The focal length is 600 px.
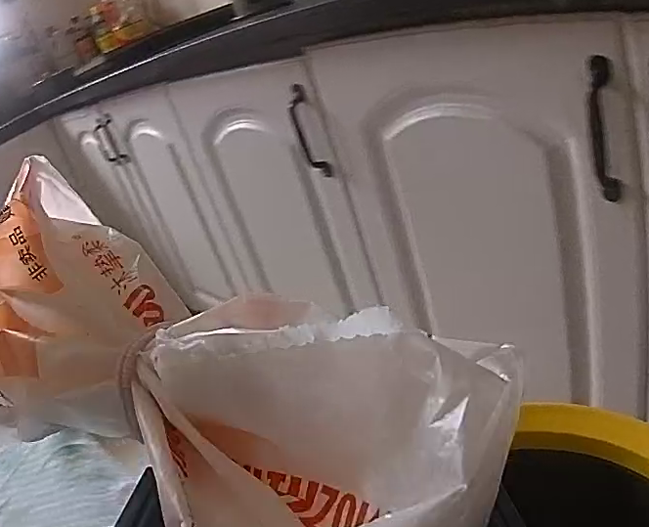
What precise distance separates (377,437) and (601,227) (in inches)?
19.03

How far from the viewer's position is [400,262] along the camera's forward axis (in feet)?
2.523

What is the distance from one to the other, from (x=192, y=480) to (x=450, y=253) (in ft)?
2.025

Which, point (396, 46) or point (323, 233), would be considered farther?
point (323, 233)

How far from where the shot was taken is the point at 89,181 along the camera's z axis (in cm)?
164.0

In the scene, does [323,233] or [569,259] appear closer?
[569,259]

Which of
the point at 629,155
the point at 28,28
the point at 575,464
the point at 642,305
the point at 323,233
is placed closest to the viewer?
the point at 575,464

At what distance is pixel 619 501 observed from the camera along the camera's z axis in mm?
292

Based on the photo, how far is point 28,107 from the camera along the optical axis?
171.2 centimetres

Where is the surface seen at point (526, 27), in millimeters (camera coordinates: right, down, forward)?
(168, -202, 459)

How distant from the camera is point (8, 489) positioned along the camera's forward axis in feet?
1.098

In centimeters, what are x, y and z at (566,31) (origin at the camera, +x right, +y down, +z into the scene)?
(19.3, -19.2, 43.3)

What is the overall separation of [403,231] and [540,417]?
431 mm

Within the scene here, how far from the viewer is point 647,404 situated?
21.90 inches

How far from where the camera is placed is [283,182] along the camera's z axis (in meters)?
0.877

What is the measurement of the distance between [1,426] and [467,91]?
0.505 metres

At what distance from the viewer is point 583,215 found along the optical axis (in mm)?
517

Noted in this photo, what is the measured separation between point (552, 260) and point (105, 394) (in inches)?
20.64

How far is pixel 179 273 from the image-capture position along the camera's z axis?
1.485 meters

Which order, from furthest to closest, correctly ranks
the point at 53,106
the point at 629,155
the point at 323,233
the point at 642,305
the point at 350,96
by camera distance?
the point at 53,106 > the point at 323,233 > the point at 350,96 > the point at 642,305 > the point at 629,155

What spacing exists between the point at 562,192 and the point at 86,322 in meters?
0.483

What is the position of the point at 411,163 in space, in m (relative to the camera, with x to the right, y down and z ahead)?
(0.097, -0.112, 0.657)

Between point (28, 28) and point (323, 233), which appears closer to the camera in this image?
point (323, 233)
